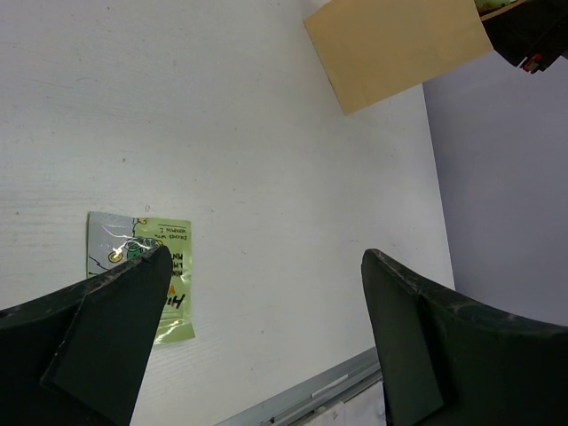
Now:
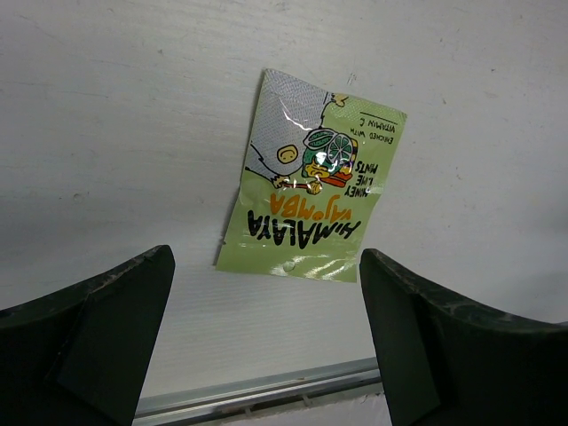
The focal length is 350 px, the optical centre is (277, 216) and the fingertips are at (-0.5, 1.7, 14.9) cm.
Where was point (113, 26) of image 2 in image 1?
out of view
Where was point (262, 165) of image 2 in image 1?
[100, 268]
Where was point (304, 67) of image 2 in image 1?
[115, 207]
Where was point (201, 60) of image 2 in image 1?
[46, 214]
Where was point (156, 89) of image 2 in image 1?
[16, 234]
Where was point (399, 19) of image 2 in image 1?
[165, 174]
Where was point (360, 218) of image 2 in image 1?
[183, 291]
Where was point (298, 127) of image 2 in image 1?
[119, 239]
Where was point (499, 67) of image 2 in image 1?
[237, 187]
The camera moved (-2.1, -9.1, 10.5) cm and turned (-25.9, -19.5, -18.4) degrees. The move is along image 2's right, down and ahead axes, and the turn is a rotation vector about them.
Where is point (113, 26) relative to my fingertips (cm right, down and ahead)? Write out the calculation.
Same point in image 1: out of view, so can't triangulate
Depth by eye ≈ 13.4 cm
Right of the camera ≈ -6.4 cm
Down from the camera ≈ -7.4 cm
Offset = (right, down, depth) − fingertips = (-6.4, -7.4, 13.4) − (-0.5, 1.7, 14.9) = (-5.9, -9.1, -1.5) cm
Is that point where the fingertips would close? no
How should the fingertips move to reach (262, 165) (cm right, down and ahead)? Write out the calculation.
Same point in image 1: (100, 268)
Lens distortion: small
Without the rotation = (100, 268) rotated by (25.9, 19.5, 18.4) degrees = (244, 71)
Shift in y = 71 − 165 = -94 px
Pixels from centre = 71 − 216 = -145 px
Depth = (focal length × move down − pixels from centre × move ahead) / shift = (350 × (-9.1) − (-145) × 10.5) / (-94) = (-3185 − (-1522.5)) / (-94) = -1662.5 / (-94) = 17.7 cm
Right of the camera = (x − centre x) × depth / focal length = (262 − 277) × 17.7 / 350 = -0.8 cm
Down from the camera = (y − centre y) × depth / focal length = (165 − 216) × 17.7 / 350 = -2.6 cm
Offset = (right, down, depth) − fingertips = (-0.8, -2.6, 17.7) − (-0.5, 1.7, 14.9) = (-0.3, -4.3, 2.8) cm
Is that point where the fingertips would close? no
